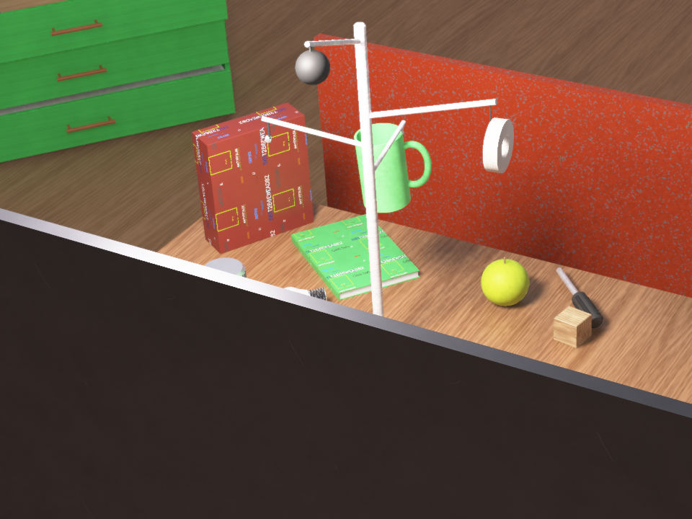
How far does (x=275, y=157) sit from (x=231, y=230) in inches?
5.44

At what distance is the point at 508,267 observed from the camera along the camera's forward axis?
2.424 metres

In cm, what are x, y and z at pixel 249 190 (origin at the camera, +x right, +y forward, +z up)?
(-15.5, 260.9, 11.1)

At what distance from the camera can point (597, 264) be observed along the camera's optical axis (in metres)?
2.855

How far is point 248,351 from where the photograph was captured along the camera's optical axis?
1.744 meters

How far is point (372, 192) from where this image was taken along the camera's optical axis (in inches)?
87.67

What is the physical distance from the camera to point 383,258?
101.08 inches

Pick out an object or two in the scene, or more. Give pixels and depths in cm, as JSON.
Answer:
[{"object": "book", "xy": [349, 256], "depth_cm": 257.8}, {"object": "screwdriver", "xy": [582, 300], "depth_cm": 241.0}]

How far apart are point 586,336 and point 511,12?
9.039 ft

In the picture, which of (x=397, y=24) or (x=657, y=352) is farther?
(x=397, y=24)

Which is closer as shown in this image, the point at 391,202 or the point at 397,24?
the point at 391,202

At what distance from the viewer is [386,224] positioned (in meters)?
2.682

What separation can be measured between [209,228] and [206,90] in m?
1.822

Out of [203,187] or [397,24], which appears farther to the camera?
[397,24]

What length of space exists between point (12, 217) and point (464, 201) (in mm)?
1236

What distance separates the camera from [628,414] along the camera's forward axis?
1506 millimetres

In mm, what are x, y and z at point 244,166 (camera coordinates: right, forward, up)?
(-162, 2583, 147)

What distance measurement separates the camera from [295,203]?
266.7 cm
